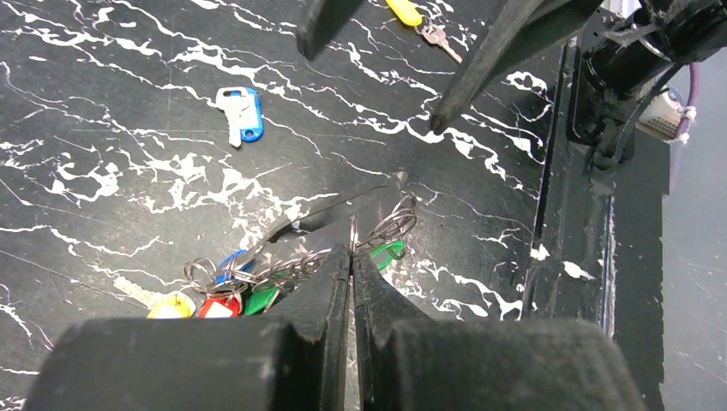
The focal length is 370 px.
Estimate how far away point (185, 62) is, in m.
0.298
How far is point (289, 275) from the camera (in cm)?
25.6
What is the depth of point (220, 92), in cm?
29.2
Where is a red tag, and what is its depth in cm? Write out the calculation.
Pixel: (225, 307)
Endpoints: (200, 310), (241, 305)
Size in pixels = √((241 - 200)² + (310 - 305)²) = 41 px
Real size ≈ 2.5 cm
Depth = focal length × real size / size in pixels = 370 × 2.5 / 41 = 22.6 cm
